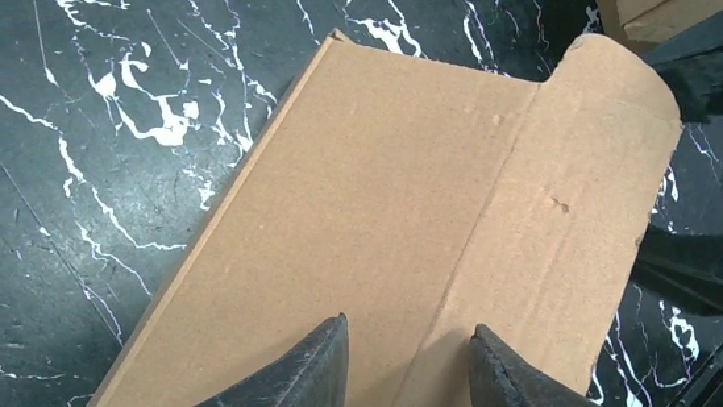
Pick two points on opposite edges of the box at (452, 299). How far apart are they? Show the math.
Actual size: about 14.2 cm
Edges: (243, 167), (587, 384)
Apparent size = sqrt((587 - 243)^2 + (384 - 167)^2) = 407 px
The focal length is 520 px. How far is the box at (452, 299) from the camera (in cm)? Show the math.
Depth = focal length * actual size / apparent size = 520 * 14.2 / 407 = 18.1 cm
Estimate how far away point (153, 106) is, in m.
0.23
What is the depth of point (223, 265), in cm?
17.8
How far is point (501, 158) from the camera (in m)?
0.17
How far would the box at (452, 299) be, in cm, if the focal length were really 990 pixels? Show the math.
Depth = focal length * actual size / apparent size = 990 * 14.2 / 407 = 34.5 cm
